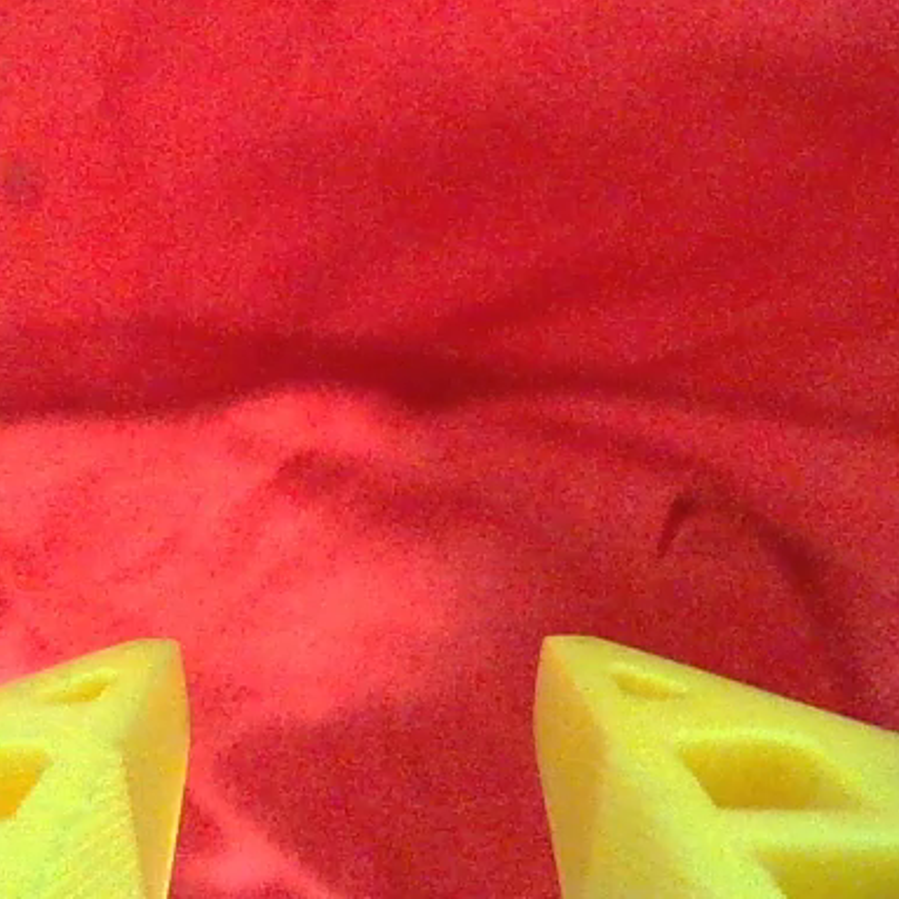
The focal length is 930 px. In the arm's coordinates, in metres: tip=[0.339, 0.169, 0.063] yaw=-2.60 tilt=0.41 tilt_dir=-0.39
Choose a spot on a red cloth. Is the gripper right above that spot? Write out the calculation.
Red cloth: pixel (303, 212)
Going straight down, the gripper lands at: (430, 541)
Offset right in the picture ≈ -0.018 m
Offset up in the picture ≈ 0.048 m
Picture right, in the arm's axes = (cos(yaw), sin(yaw)) = (cos(-2.60), sin(-2.60)) = (-0.857, -0.516)
Picture up, in the arm's axes = (-sin(yaw), cos(yaw)) = (0.516, -0.857)
Move = offset right × picture right + offset up × picture up = -0.018 × (-0.857, -0.516) + 0.048 × (0.516, -0.857) = (0.040, -0.032) m
Target = tip + move = (0.339, 0.169) + (0.040, -0.032) = (0.379, 0.137) m
Distance to move = √(0.040² + (-0.032)²) = 0.051 m
Lined up (within 0.02 m)? 0.051 ≥ 0.02, so no
